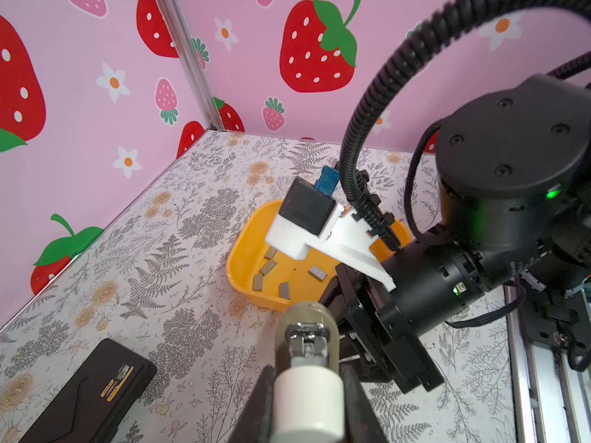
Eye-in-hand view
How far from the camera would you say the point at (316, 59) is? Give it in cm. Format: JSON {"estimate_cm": 58.1}
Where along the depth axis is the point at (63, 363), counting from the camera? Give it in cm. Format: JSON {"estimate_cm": 39.1}
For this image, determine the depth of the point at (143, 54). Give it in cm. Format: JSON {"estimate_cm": 61.4}
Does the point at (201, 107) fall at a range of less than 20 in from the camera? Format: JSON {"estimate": false}
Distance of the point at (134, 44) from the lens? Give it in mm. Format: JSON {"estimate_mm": 594}
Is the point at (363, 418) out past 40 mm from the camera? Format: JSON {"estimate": true}
